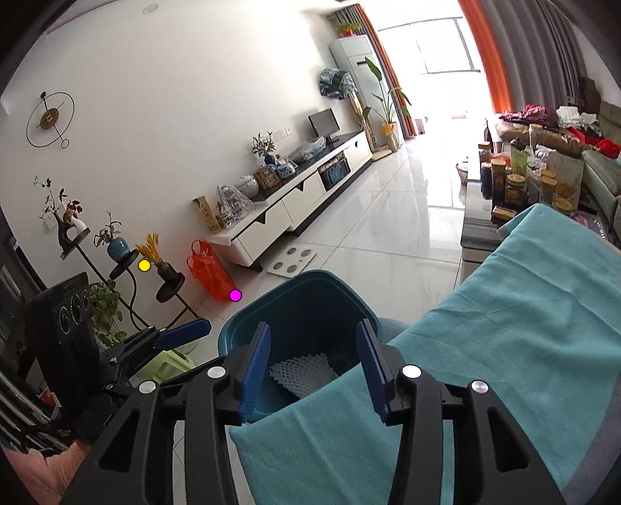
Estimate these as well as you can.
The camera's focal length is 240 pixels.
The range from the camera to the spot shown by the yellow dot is 1.3 m.
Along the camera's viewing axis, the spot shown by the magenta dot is 1.6 m out.
